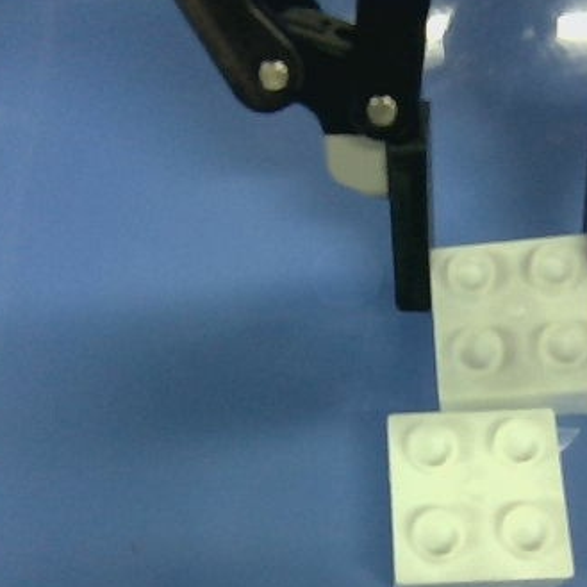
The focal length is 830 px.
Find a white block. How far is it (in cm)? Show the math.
Location: (479, 521)
Opposite edges: (392, 505), (563, 497)
Span in pixels = √((563 − 392)² + (505 − 497)²) = 171 px
Physical span ≈ 3.0 cm
Distance from the camera = focal length × physical span / span in pixels = 830 × 3.0 / 171 = 14.6 cm
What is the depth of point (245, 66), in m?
0.13
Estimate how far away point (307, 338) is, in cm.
18.2
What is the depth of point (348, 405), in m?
0.18
